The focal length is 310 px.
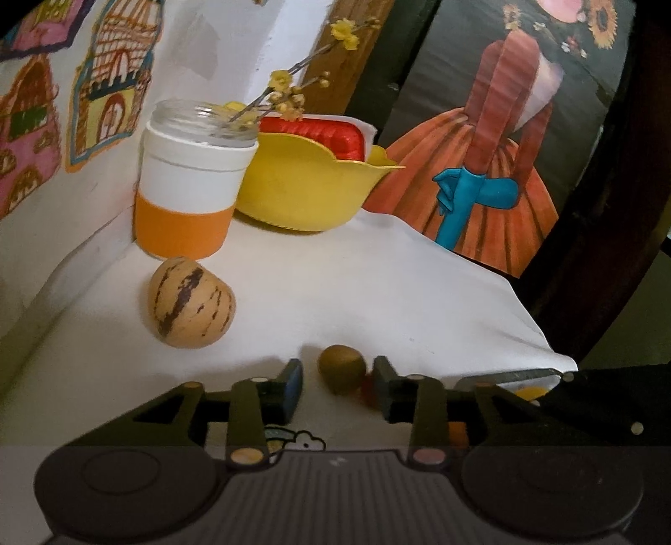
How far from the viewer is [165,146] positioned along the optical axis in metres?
0.15

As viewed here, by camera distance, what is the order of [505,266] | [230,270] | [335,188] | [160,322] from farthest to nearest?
[505,266] → [335,188] → [230,270] → [160,322]

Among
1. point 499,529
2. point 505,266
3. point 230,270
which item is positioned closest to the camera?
point 499,529

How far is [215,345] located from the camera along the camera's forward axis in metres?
0.17

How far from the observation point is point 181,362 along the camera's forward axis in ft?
0.48

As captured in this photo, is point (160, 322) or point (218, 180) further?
point (218, 180)

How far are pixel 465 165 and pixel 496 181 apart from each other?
0.10 metres

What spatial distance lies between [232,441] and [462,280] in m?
0.39

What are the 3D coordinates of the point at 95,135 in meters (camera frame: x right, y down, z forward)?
(-0.124, -0.079, 0.107)

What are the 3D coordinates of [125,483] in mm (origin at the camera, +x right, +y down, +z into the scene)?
(-43, 39, 43)

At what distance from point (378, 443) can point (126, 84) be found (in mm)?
245

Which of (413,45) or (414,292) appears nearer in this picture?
(414,292)

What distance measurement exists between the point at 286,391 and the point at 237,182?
0.15 meters

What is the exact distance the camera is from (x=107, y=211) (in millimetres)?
157

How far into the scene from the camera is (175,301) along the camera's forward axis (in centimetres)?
12.9

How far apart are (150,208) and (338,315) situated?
0.16 metres

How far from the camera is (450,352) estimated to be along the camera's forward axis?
0.823 ft

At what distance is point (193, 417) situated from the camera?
0.247ft

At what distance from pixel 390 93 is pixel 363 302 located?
1.742ft

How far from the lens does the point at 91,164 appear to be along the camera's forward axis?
11.4 centimetres

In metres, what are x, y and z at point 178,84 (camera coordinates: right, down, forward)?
(-0.124, -0.160, 0.178)

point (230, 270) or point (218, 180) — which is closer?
point (218, 180)

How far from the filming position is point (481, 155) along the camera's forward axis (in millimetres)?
644
